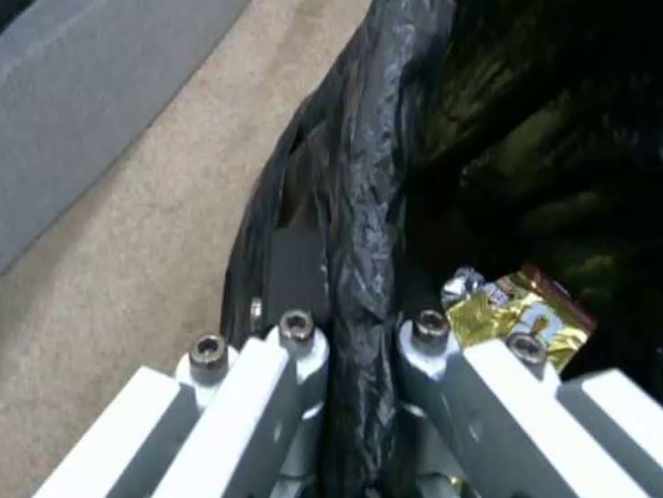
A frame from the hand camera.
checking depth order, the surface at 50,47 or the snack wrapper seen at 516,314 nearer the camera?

The snack wrapper seen at 516,314

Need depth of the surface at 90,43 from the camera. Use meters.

0.450 m

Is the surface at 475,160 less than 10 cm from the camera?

No

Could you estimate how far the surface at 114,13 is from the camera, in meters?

0.464 m

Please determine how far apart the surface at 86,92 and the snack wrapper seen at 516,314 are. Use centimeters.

46.3 cm

